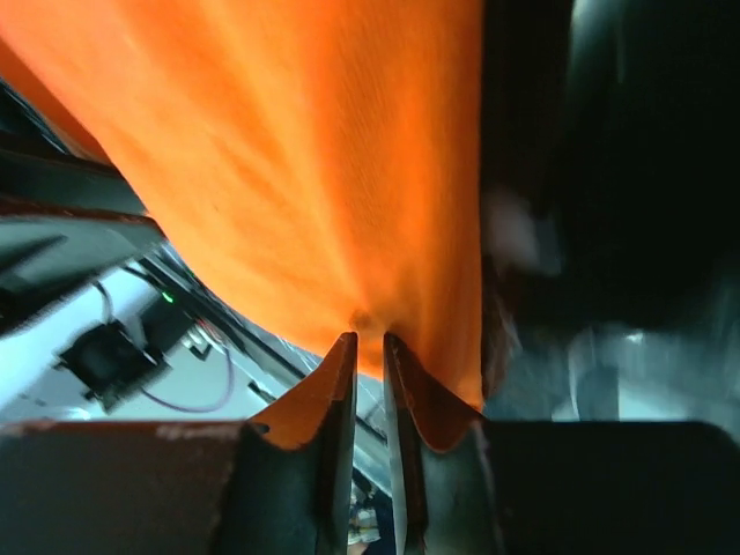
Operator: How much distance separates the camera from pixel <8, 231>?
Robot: Approx. 168 millimetres
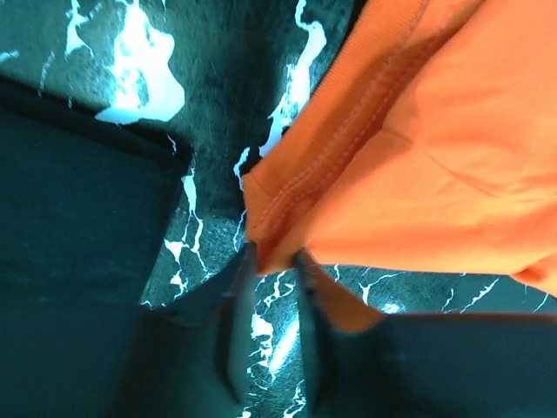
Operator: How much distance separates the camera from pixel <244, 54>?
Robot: Approx. 119 millimetres
